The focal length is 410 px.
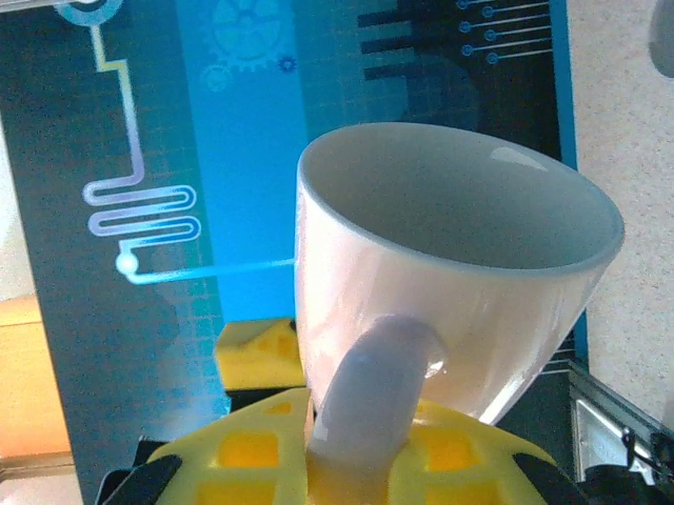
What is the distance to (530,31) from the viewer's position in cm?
66.2

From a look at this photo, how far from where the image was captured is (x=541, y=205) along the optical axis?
4.45 inches

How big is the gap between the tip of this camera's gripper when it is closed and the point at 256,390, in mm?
130

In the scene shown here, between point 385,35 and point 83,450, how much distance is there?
93.4 cm

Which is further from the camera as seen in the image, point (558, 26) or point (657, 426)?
point (558, 26)

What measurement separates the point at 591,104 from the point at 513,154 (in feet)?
1.84

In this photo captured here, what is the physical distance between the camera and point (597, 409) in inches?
24.95

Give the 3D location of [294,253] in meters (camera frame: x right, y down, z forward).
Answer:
(-0.076, -0.006, 0.714)

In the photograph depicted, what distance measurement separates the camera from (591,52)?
1.790 feet

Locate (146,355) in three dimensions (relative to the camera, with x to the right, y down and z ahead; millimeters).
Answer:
(-349, 179, 747)

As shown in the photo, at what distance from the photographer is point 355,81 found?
0.68m

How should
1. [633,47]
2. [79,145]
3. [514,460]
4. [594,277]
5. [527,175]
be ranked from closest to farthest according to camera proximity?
[514,460], [594,277], [527,175], [633,47], [79,145]

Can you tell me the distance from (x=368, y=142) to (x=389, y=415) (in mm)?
89

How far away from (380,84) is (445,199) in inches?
24.01

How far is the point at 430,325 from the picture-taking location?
0.265 feet

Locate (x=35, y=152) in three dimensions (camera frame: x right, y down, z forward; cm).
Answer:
(-53.1, -18.4, 71.4)

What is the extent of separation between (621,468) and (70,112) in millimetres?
929

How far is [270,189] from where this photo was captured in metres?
0.70

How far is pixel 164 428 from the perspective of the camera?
30.10 inches

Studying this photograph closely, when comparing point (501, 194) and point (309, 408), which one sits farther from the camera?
point (501, 194)

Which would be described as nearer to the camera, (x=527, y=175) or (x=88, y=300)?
(x=527, y=175)

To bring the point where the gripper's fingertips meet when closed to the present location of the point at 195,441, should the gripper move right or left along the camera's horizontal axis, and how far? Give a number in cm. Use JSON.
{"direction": "left", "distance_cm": 2.5}

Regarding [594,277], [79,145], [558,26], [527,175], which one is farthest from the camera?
[79,145]

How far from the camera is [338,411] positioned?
0.07m

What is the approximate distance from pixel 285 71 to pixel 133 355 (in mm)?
572

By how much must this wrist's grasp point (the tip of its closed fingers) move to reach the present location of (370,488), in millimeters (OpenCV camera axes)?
(4, 2, -28)

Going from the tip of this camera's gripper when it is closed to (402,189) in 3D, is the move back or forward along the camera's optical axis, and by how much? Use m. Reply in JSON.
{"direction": "forward", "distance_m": 0.042}
